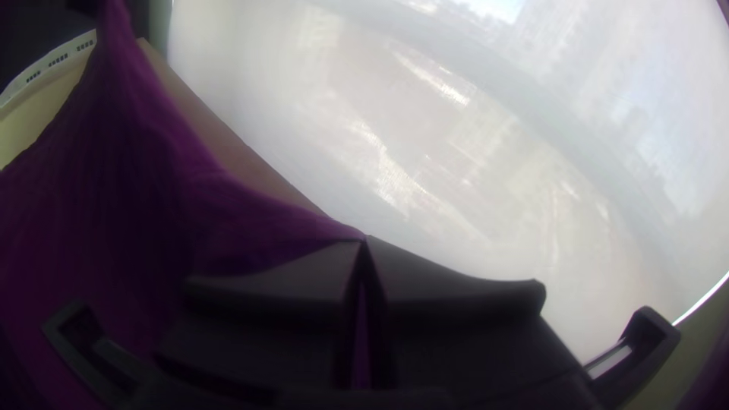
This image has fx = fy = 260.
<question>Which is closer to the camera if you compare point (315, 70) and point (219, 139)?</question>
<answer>Point (219, 139).</answer>
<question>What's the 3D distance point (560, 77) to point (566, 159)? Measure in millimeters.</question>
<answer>126mm.</answer>
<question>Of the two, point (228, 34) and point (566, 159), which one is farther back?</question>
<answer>Point (228, 34).</answer>
